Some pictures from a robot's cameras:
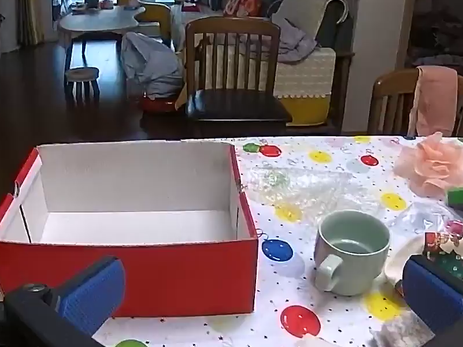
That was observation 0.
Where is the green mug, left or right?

right

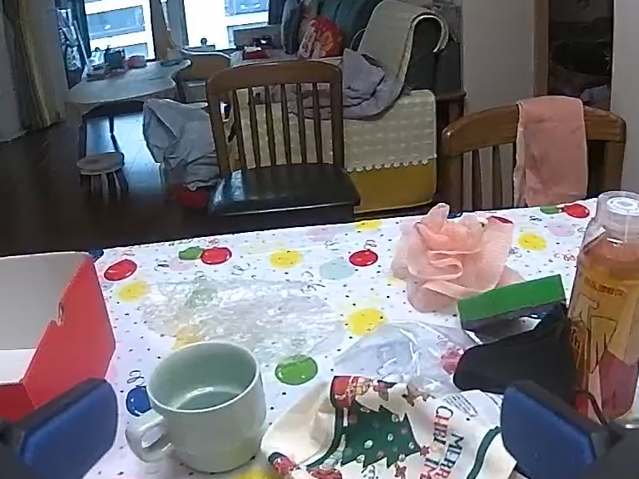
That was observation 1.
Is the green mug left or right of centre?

left

